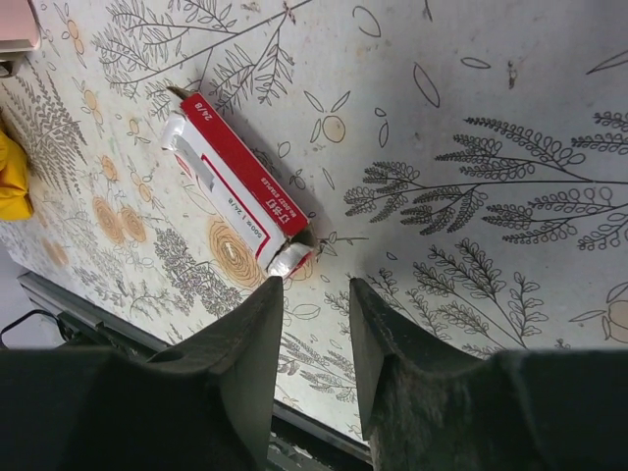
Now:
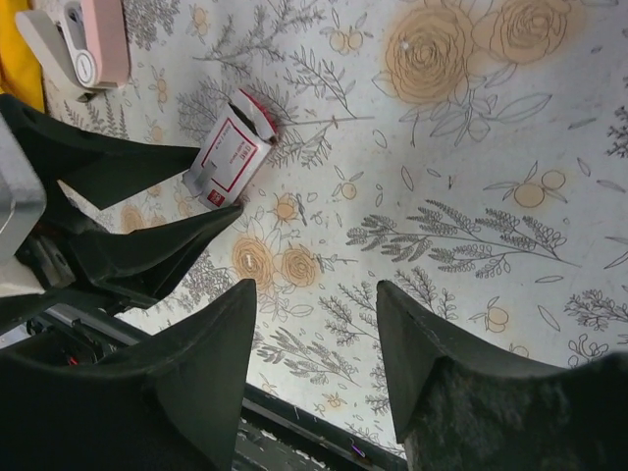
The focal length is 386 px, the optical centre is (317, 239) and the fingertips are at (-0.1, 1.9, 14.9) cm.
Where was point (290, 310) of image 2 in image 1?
[292, 311]
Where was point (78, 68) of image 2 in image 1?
out of view
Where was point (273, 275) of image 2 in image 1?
[261, 267]
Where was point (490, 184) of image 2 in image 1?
[603, 60]
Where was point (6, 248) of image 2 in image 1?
out of view
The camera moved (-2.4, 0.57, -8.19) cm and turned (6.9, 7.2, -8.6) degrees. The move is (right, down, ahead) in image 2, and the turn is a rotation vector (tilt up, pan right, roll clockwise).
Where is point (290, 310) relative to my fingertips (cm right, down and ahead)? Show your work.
Same point in image 1: (292, 311)
Lens distortion: small
Without the rotation = (292, 311) rotated by (-6.9, -7.2, 8.6) degrees = (227, 354)
Shift in x = 227 - 290 = -63 px
Pixels from centre = 227 - 317 = -90 px
Depth = (focal length * move right - pixels from centre * move ahead) / shift = (386 * (-2.4) - (-90) * (-8.19)) / (-63) = (-926.4 - 737.1) / (-63) = -1663.5 / (-63) = 26.4 cm
Right of the camera = (x - centre x) * depth / focal length = (290 - 317) * 26.4 / 386 = -1.8 cm
Down from the camera = (y - centre y) * depth / focal length = (310 - 239) * 26.4 / 386 = 4.9 cm
Offset = (right, down, depth) - fingertips = (-1.8, 4.9, 26.4) - (-0.1, 1.9, 14.9) = (-1.7, 3.0, 11.5) cm
Between the fingers? no
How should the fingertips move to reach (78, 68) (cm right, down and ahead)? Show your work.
Same point in image 1: out of view, so can't triangulate
Depth by eye: about 28.4 cm
Right of the camera: about -17.8 cm
Down from the camera: about -12.9 cm
Offset = (right, down, depth) - fingertips = (-17.8, -12.9, 28.4) - (-0.1, 1.9, 14.9) = (-17.7, -14.8, 13.5) cm
Between the fingers? no
